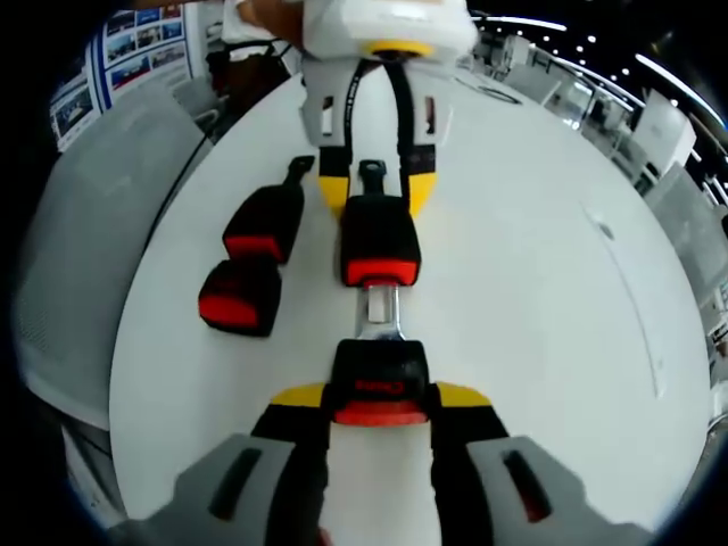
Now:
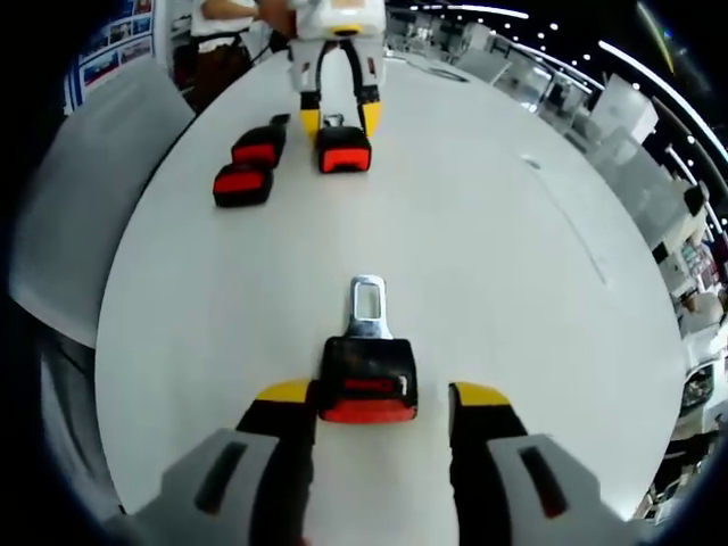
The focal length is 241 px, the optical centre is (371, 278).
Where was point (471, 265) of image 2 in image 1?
[523, 428]
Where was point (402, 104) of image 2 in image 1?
[456, 140]
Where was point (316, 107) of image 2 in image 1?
[344, 172]
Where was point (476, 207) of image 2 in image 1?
[546, 329]
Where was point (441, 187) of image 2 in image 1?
[509, 299]
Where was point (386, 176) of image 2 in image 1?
[438, 286]
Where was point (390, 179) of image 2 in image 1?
[444, 291]
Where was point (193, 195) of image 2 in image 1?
[188, 288]
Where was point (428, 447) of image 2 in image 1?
out of view
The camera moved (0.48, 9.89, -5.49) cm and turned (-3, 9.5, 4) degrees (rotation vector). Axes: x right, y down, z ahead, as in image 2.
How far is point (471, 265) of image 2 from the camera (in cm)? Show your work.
In image 1: (523, 428)
Lens distortion: too large to triangulate
Estimated depth ≈ 19.0 cm
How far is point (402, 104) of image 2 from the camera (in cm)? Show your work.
In image 1: (456, 140)
Lens distortion: too large to triangulate
Estimated depth ≈ 37.1 cm
